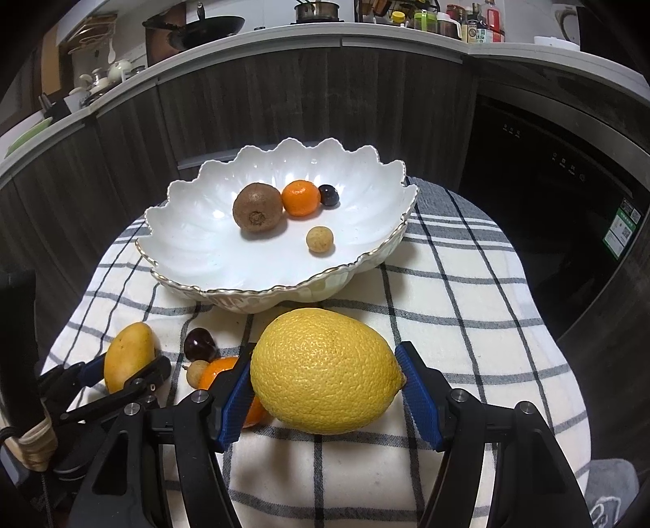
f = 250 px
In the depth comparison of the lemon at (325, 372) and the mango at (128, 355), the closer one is the lemon.
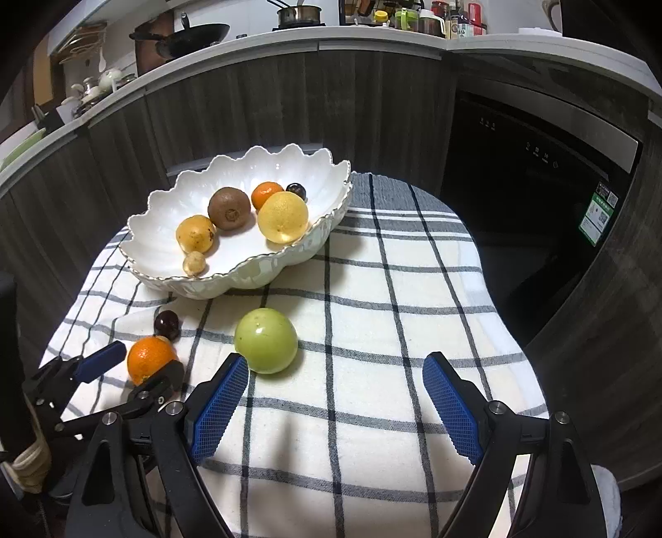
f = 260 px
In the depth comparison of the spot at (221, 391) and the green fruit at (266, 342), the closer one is the spot at (221, 391).
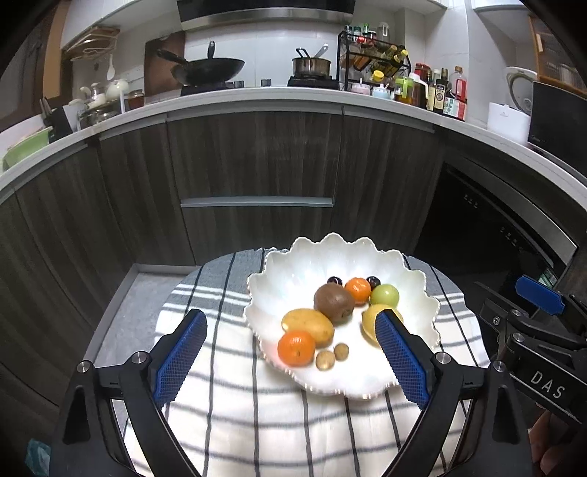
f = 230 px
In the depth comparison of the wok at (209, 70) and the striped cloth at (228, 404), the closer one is the striped cloth.
